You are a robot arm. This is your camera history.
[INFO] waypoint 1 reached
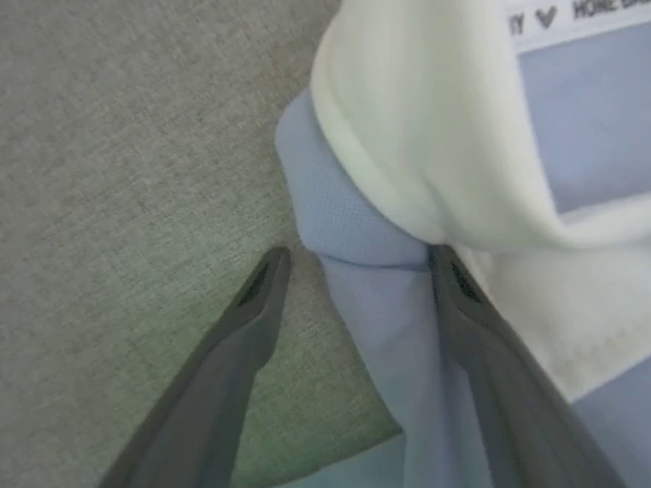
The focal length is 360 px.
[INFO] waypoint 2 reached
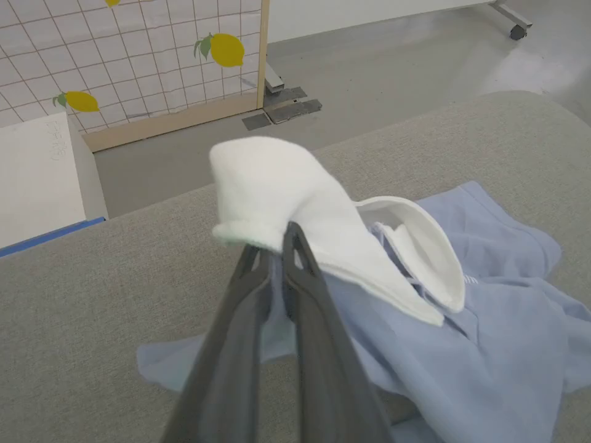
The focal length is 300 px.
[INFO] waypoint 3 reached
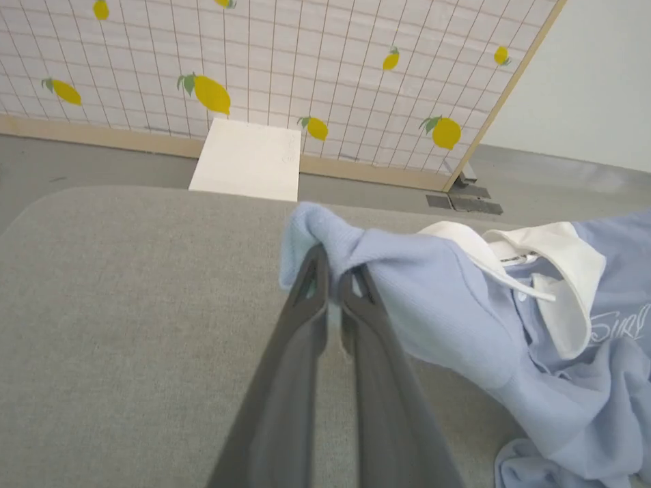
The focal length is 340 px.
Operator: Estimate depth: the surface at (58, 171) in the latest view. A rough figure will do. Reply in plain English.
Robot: Maybe 80 cm.
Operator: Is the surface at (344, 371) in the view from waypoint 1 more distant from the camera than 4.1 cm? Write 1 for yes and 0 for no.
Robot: 1
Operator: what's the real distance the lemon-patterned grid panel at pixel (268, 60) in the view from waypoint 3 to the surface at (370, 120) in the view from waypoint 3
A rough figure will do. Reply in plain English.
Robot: About 28 cm, straight-line.
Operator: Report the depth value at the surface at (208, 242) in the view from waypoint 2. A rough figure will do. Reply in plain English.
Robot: Roughly 28 cm.
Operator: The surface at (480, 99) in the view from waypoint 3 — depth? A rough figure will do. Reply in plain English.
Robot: It's 78 cm away.
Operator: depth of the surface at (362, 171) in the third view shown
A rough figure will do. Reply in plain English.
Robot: Maybe 95 cm.
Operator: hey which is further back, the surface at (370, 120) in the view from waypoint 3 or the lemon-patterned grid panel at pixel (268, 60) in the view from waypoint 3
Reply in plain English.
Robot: The surface at (370, 120) in the view from waypoint 3 is the farther one.
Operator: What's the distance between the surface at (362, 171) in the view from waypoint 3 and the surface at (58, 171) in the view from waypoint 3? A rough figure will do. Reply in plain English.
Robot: Close to 79 cm.
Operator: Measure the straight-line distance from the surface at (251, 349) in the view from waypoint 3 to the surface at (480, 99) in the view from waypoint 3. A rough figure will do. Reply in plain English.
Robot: Close to 79 cm.
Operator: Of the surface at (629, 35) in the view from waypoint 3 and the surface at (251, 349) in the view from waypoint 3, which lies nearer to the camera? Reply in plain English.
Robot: Closer: the surface at (251, 349) in the view from waypoint 3
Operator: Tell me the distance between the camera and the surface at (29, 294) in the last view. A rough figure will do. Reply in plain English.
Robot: The camera is 28 cm from the surface at (29, 294) in the last view.
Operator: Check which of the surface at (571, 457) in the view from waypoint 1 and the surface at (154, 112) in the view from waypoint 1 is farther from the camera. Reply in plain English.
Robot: The surface at (154, 112) in the view from waypoint 1 lies farther out.
